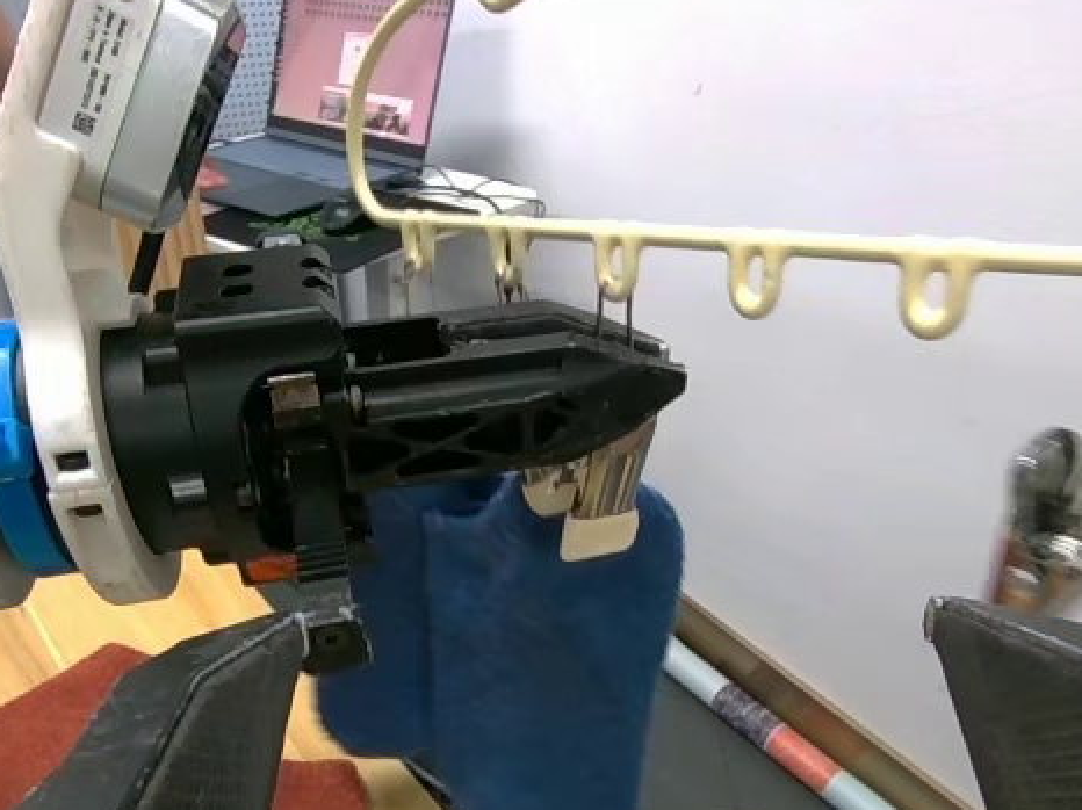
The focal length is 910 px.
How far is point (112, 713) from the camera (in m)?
0.07
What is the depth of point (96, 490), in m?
0.15
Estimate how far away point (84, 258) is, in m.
0.16
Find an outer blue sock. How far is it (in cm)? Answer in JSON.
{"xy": [546, 646], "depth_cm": 26.5}
